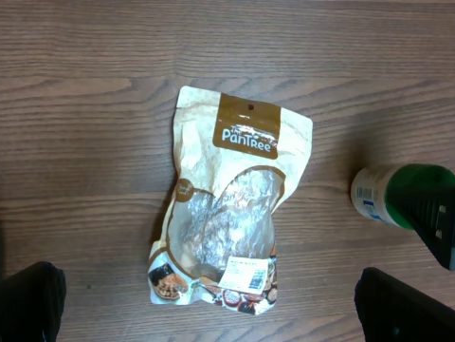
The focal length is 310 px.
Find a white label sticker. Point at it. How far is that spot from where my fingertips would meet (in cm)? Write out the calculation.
Where the fingertips would meet: pixel (205, 281), depth ≈ 9.5 cm
White label sticker: pixel (245, 275), depth ≈ 31.4 cm
Forward = object depth − fingertip depth = 31.4 − 9.5 = 21.9 cm
Right of the fingertips ≈ 3.9 cm
Down from the fingertips ≈ 7.1 cm
Total distance = √(forward² + right² + down²) = √(21.9² + 3.9² + 7.1²) = 23.4 cm
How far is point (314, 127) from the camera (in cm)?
36.0
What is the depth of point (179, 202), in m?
0.308
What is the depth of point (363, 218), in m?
0.373
